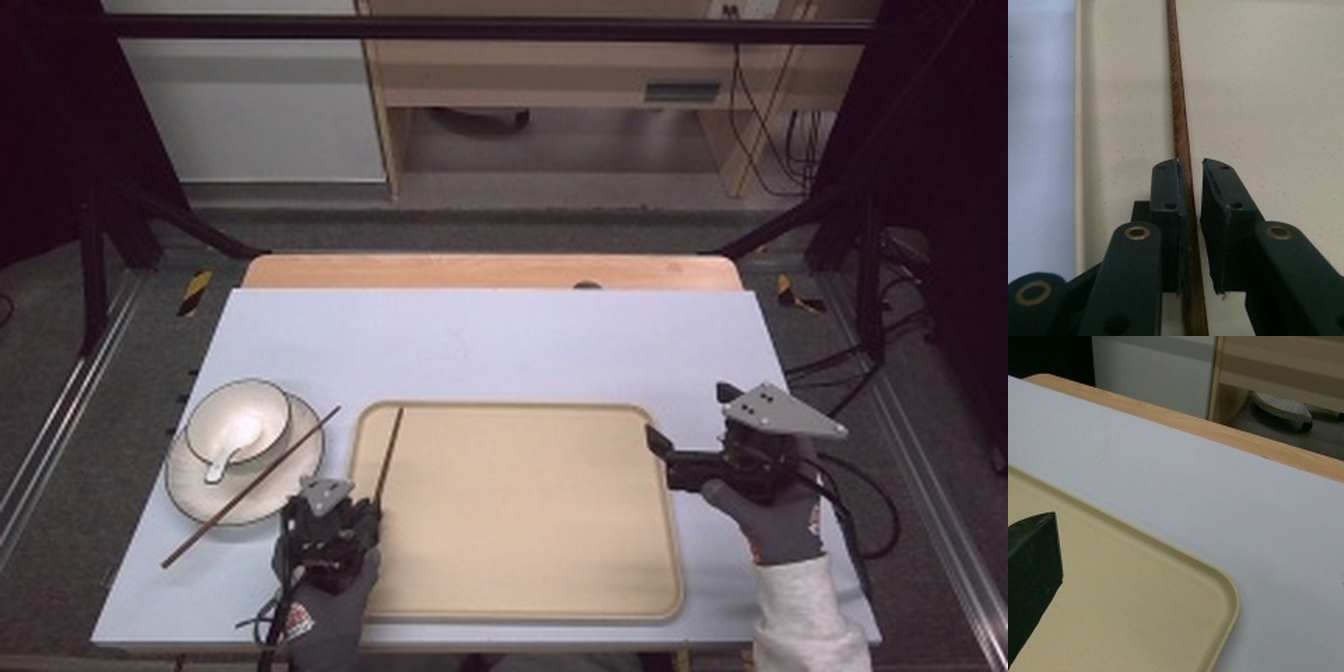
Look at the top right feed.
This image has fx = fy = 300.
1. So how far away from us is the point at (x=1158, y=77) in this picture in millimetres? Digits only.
143
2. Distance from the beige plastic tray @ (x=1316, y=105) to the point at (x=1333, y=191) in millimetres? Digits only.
46
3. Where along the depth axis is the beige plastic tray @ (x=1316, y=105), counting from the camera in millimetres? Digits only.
152
